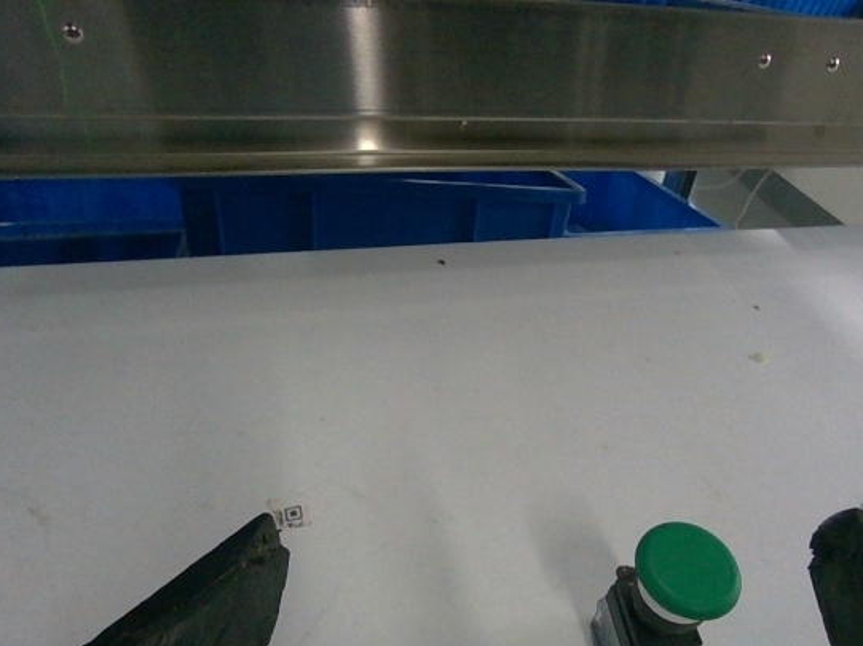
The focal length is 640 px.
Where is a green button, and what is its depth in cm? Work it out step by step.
Pixel: (688, 570)
Edges: (648, 531), (728, 611)
Span in pixels = √((728 − 648)² + (611 − 531)²) = 113 px
Actual span ≈ 3.6 cm
Distance = focal length × actual span / span in pixels = 640 × 3.6 / 113 = 20.4 cm
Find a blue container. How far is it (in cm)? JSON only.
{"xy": [251, 214], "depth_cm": 67.7}
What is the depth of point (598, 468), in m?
0.35
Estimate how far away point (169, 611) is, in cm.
7.5
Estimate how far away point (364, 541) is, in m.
0.30
